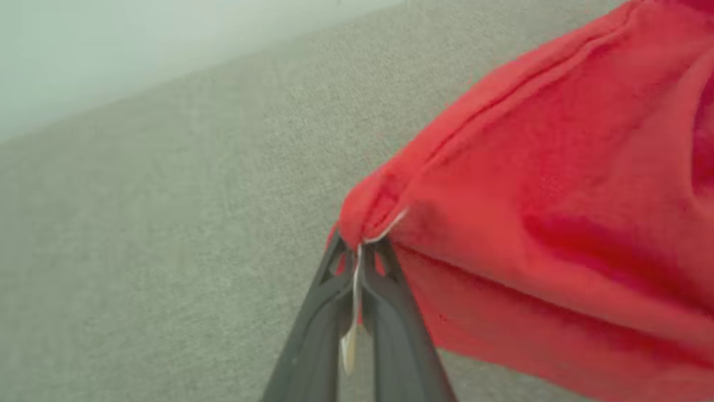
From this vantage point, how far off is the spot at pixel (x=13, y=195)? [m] Around 0.219 metres.
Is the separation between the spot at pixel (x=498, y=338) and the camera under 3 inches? No.
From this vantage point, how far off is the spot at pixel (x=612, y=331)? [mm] Depth: 131 millimetres.
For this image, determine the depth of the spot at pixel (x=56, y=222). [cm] About 19.9 centimetres.
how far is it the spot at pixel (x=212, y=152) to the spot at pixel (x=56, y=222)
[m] Approximately 0.099 metres.
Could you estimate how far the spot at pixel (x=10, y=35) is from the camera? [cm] Maybe 31.6 centimetres.
